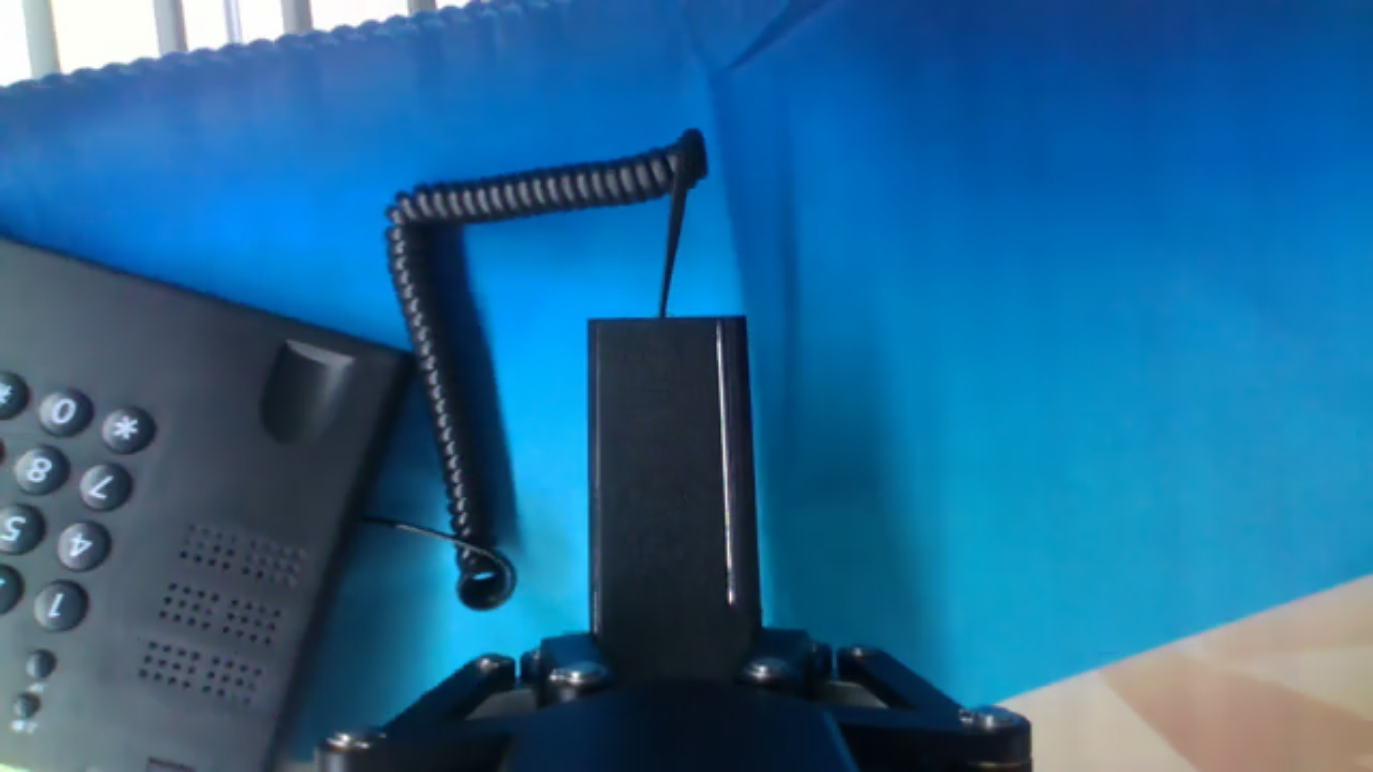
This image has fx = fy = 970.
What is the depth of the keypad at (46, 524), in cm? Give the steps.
Physical span ≈ 6.1 cm
Opposite edges: (27, 600), (81, 391)
Apparent span = √((81 − 27)² + (600 − 391)²) = 216 px
Distance from the camera = focal length × physical span ÷ apparent span = 970 × 6.1 ÷ 216 = 27.4 cm
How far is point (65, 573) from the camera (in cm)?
27.7
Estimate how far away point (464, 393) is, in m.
0.320
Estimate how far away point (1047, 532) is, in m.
0.342
